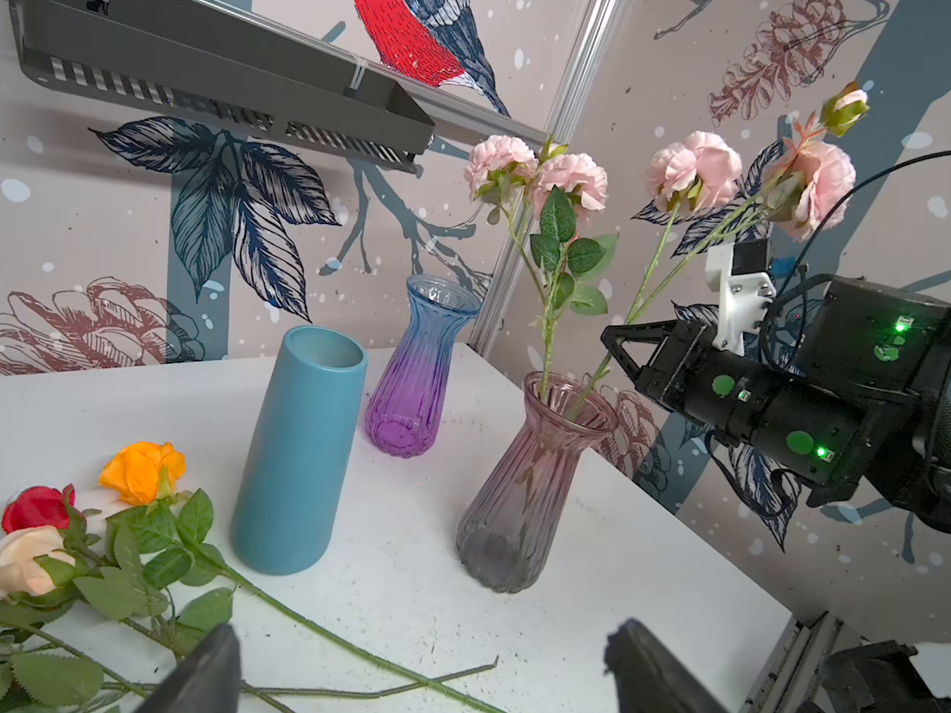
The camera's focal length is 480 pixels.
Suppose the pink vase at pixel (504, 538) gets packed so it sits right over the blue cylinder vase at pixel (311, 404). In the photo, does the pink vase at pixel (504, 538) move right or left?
left
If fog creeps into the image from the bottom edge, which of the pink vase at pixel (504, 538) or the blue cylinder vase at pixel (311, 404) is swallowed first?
the pink vase
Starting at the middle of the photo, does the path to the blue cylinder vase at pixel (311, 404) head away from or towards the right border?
away from
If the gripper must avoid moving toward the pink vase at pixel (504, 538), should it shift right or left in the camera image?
left
